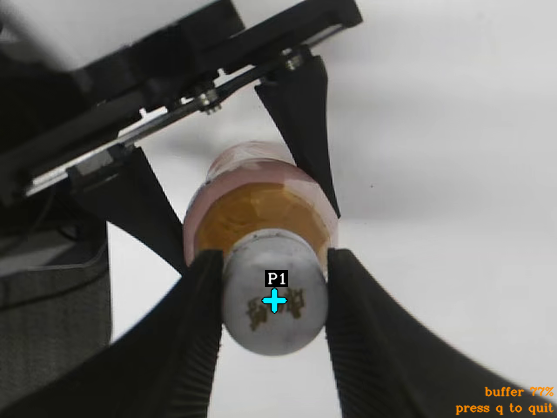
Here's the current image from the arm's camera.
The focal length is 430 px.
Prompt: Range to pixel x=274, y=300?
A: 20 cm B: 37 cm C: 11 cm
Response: C

